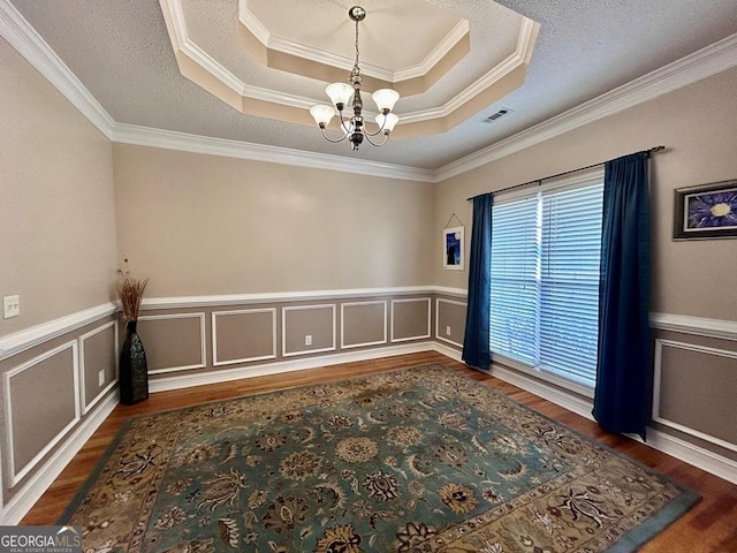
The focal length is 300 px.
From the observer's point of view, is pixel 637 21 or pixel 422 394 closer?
pixel 637 21

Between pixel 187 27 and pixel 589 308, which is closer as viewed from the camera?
pixel 187 27

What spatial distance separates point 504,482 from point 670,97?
301cm

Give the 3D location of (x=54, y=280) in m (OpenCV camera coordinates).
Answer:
(-2.13, 0.03, 2.07)

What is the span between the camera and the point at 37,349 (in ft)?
6.16

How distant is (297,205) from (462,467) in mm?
3328

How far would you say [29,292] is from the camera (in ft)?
5.98

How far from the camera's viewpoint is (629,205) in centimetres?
240

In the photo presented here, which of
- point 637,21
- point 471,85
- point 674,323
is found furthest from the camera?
point 471,85

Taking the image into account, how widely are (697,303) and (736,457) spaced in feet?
3.31

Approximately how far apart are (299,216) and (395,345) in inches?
92.8

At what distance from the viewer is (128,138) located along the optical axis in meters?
3.16

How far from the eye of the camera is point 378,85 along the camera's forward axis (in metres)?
2.97

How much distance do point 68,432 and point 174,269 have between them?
5.61 feet

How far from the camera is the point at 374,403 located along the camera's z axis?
3035mm

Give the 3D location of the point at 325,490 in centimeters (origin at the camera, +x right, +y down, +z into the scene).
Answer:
(-27, 133, 189)

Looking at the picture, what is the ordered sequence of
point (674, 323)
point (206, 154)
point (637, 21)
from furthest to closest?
point (206, 154) > point (674, 323) > point (637, 21)

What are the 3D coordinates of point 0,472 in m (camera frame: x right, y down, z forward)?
(-1.89, 1.01, 1.57)

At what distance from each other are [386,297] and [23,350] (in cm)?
361

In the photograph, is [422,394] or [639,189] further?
[422,394]

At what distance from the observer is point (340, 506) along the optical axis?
1765 millimetres

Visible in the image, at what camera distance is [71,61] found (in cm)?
212

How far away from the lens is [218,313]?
3.59m
